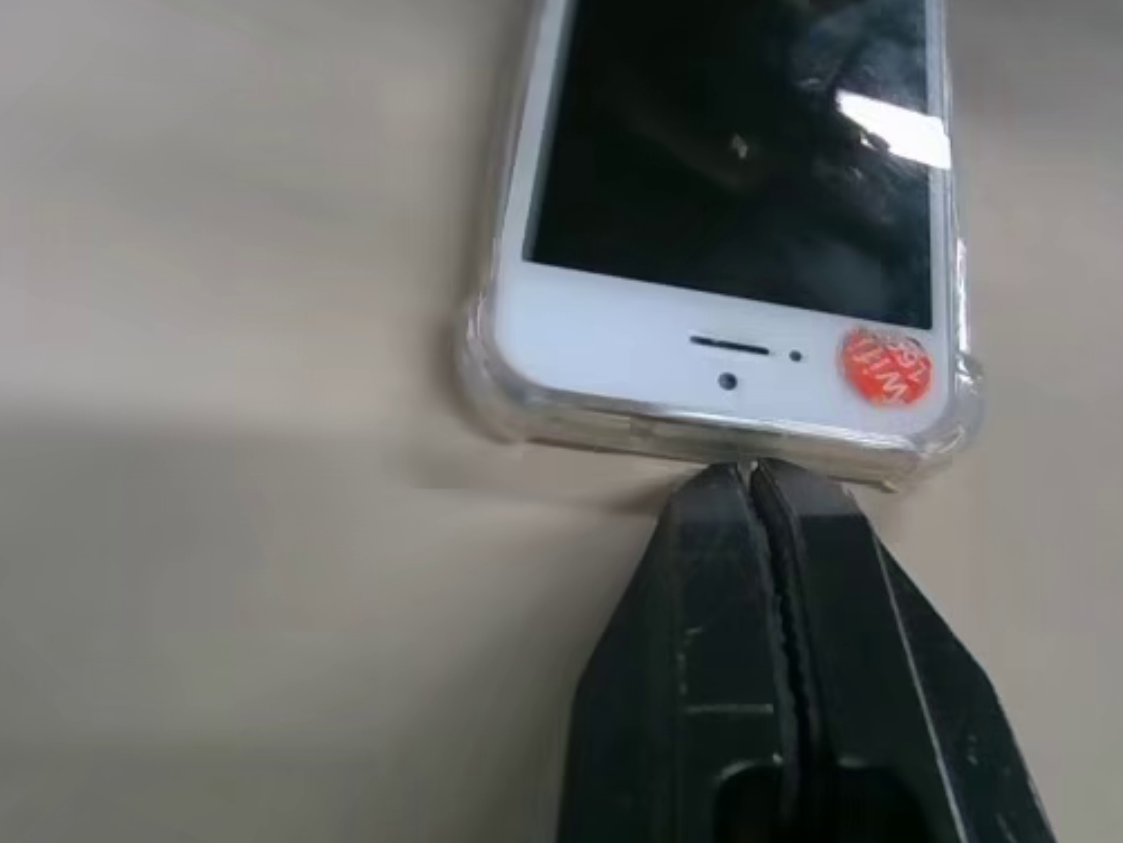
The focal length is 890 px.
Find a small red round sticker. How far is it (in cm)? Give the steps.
Pixel: (886, 364)
Opposite edges: (840, 359), (931, 382)
Apparent size = sqrt((931 - 840)^2 + (382 - 359)^2) = 94 px
Actual size ≈ 1.2 cm
Depth = focal length * actual size / apparent size = 890 * 1.2 / 94 = 11.4 cm
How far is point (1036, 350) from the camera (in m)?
0.115
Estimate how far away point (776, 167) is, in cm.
11.2
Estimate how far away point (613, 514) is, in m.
0.096
